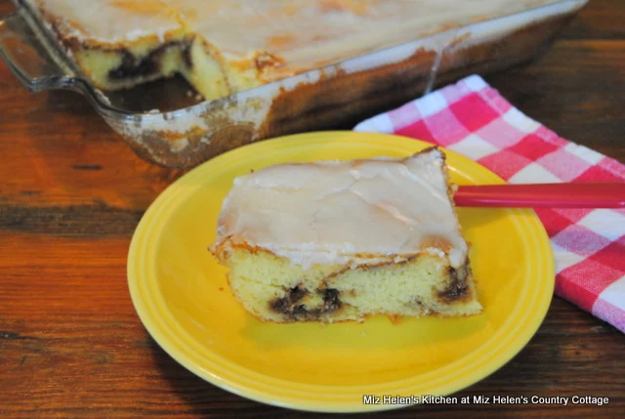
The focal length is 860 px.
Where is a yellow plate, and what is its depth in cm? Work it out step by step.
Pixel: (333, 349)
Edge pixels: (128, 278), (544, 311)
Span in the image = √((544 - 128)² + (311 - 278)²) = 417 px
Actual span ≈ 18.2 cm
Distance = focal length · actual span / span in the image = 860 · 18.2 / 417 = 37.5 cm
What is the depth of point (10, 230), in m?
0.440
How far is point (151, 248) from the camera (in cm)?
39.6
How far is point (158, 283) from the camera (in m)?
0.381
